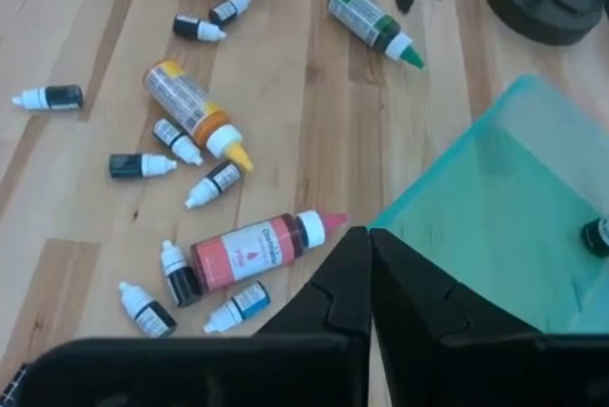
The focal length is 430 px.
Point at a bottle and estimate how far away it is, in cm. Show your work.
Position in the image: (172, 87)
Edge pixels: (153, 68), (251, 170)
Size in the image = √((251 - 153)² + (170 - 68)²) = 141 px
Physical size ≈ 11.7 cm
Depth = focal length · physical size / size in the image = 430 · 11.7 / 141 = 35.7 cm
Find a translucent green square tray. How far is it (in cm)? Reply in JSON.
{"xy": [533, 172], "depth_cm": 43.2}
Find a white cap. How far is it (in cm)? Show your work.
Position in the image: (315, 227)
Edge pixels: (307, 210), (319, 244)
Size in the image = √((319 - 307)² + (244 - 210)²) = 36 px
Physical size ≈ 2.7 cm
Depth = focal length · physical size / size in the image = 430 · 2.7 / 36 = 32.2 cm
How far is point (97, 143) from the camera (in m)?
0.352
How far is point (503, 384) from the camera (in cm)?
4.1
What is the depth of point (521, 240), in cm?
39.3
